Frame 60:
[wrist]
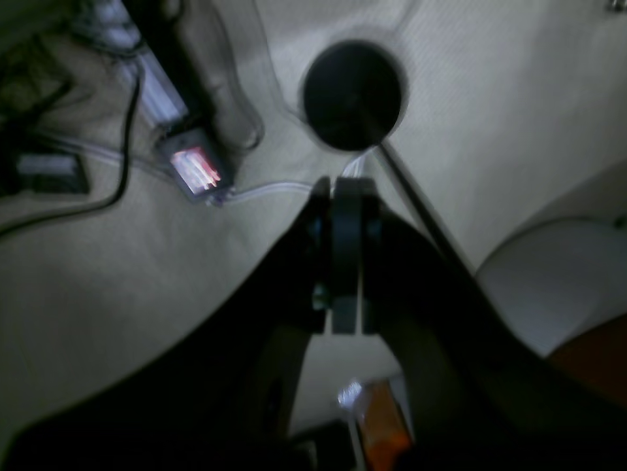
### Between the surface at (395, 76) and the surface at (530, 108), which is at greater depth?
The surface at (530, 108).

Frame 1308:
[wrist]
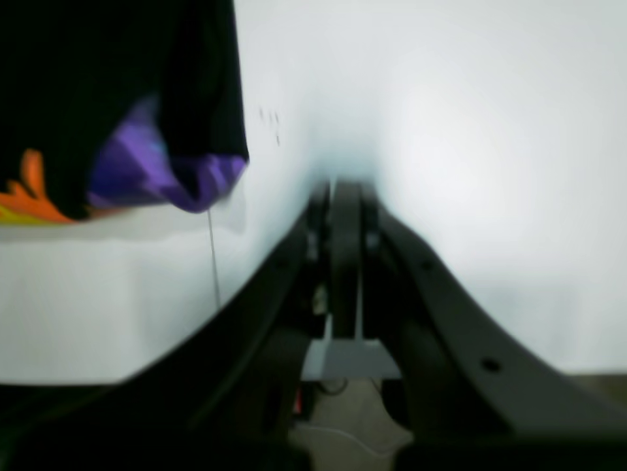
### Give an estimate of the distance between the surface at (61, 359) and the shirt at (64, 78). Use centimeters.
It comes to 15.2 centimetres.

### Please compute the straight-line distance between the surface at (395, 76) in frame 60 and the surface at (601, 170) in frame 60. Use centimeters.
69.9 centimetres or so.

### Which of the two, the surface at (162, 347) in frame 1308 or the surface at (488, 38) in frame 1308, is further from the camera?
The surface at (162, 347) in frame 1308 is deeper.

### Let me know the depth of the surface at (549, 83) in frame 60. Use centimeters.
72.7 centimetres.

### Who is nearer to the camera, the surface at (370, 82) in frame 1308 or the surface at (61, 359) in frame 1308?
Going with the surface at (370, 82) in frame 1308.

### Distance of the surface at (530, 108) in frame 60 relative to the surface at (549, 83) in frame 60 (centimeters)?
About 6.1 centimetres apart.

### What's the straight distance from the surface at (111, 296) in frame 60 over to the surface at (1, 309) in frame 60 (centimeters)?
Just about 22.6 centimetres.

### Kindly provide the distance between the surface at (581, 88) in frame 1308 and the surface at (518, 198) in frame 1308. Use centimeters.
About 5.6 centimetres.

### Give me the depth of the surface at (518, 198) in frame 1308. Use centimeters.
Roughly 16.2 centimetres from the viewpoint.

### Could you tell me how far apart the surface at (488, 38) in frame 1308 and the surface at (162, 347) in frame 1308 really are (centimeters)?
The distance is about 22.4 centimetres.

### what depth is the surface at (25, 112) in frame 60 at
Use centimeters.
Maybe 63.4 centimetres.

